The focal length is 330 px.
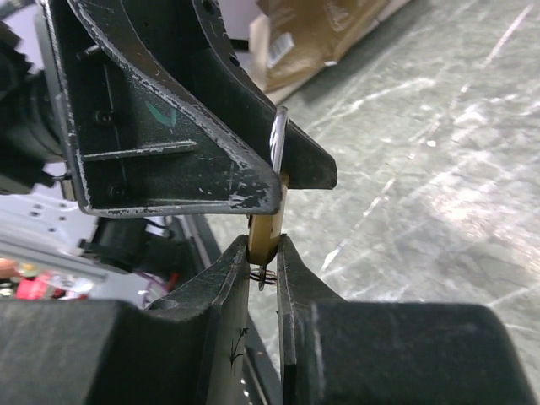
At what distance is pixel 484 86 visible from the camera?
10.91 inches

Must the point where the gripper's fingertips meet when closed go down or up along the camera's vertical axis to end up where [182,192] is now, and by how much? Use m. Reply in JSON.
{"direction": "up", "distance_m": 0.021}

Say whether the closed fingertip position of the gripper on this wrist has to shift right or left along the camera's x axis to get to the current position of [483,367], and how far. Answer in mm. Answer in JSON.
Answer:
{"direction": "right", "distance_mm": 24}

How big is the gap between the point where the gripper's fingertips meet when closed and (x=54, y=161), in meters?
0.15

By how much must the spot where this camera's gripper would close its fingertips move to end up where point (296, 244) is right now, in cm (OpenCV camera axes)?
(2.8, 3.0, 21.8)

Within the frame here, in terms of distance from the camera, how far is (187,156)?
0.396 feet

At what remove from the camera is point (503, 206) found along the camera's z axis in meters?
0.23

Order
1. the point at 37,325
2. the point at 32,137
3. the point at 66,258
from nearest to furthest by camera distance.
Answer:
the point at 37,325 < the point at 32,137 < the point at 66,258

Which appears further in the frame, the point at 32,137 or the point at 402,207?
the point at 402,207

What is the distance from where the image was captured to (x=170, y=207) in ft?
0.41

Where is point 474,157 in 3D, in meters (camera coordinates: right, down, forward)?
(0.156, -0.034, 0.259)

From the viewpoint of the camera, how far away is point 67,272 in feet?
2.50

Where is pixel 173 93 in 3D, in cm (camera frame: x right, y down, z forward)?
(-3.5, -3.7, 11.3)

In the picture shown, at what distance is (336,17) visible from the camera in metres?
0.41

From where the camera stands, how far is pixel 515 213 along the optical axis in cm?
22.3

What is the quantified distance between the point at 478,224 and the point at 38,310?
26.5 centimetres

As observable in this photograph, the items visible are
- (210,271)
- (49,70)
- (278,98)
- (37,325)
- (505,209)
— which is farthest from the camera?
(278,98)

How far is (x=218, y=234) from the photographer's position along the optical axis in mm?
503

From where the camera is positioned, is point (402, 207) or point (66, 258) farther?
point (66, 258)

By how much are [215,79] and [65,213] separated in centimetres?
37.4

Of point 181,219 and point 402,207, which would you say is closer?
point 402,207

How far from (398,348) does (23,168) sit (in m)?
0.27

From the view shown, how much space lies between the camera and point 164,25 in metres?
0.16

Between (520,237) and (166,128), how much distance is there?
22.6 centimetres

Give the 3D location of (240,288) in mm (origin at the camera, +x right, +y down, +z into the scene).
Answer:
(-11, 26, 100)

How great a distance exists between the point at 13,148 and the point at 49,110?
2.49 inches

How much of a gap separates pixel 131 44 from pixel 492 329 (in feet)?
0.44
